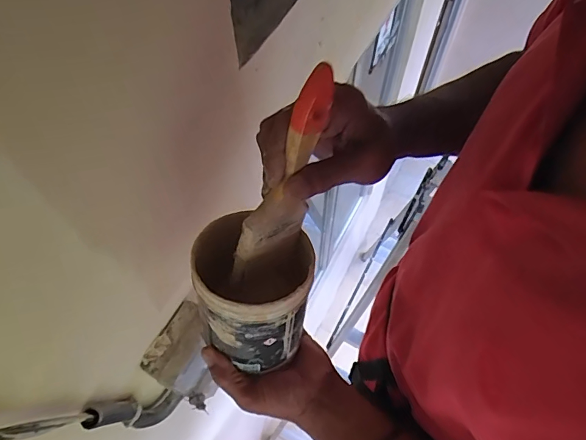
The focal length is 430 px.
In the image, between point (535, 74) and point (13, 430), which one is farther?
point (13, 430)

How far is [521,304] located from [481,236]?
0.189 feet

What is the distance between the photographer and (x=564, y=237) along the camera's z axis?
0.197 meters

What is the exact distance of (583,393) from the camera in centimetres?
18.4

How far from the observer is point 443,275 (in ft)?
1.095

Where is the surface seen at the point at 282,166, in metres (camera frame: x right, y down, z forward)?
(-0.007, -0.039, 0.313)

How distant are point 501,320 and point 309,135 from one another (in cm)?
16.6

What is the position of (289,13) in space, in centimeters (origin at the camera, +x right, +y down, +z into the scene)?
(-0.4, -26.6, 56.1)

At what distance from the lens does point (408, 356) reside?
0.381 m

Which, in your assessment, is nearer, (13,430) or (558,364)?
(558,364)

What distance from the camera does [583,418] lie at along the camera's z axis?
18.3cm

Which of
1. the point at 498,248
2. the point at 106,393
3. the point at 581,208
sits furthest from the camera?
the point at 106,393

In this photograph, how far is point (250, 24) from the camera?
551 mm

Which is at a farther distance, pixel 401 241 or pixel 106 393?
pixel 401 241

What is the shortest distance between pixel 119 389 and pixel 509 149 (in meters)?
0.550

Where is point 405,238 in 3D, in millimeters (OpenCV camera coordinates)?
(264, 45, 1020)

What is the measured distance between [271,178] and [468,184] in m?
0.139

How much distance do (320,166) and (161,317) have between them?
0.389m

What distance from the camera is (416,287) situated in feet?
1.277

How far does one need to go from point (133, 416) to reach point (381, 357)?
35.4cm

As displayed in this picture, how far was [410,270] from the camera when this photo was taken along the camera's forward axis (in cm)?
41.7

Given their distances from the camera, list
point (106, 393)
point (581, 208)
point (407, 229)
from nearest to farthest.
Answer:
point (581, 208), point (106, 393), point (407, 229)

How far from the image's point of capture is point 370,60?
1.237 m
